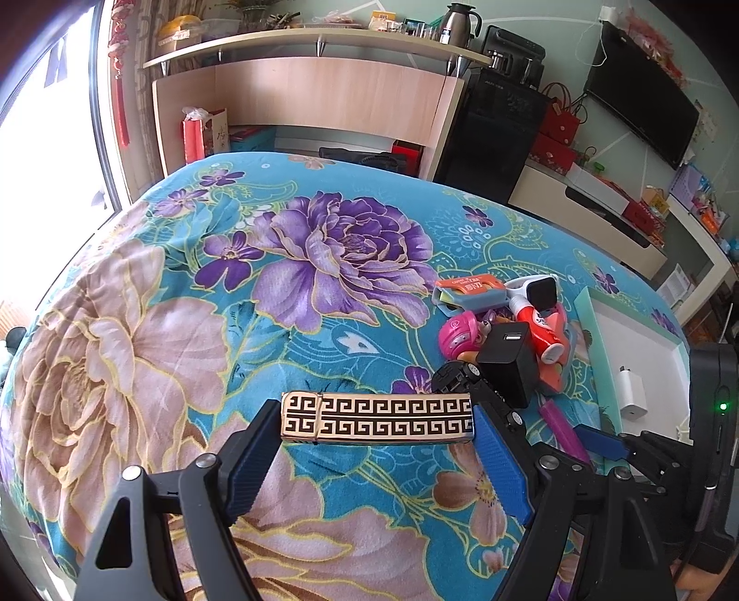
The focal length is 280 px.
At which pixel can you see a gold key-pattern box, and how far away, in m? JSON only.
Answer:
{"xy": [376, 418], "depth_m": 0.108}

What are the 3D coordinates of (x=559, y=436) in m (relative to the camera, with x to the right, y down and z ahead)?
(0.147, 0.087, 0.179)

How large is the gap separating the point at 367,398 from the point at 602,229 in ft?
5.562

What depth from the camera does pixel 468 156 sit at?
102.8 centimetres

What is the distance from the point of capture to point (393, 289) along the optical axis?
0.803 feet

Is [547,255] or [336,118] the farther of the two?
[336,118]

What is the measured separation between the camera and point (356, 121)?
1.117m

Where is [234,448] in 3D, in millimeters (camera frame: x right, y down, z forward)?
(-44, 39, 76)

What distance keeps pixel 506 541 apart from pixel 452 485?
5.9cm

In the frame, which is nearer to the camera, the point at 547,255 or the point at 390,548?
the point at 390,548

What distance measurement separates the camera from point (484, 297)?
0.229 metres

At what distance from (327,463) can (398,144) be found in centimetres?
150.0

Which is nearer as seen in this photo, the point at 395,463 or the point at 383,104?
the point at 395,463

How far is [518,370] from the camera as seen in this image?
16.2 cm

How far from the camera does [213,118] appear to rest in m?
0.828

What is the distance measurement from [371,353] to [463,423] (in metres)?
0.102

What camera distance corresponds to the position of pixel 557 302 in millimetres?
262

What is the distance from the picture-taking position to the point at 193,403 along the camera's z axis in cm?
15.1
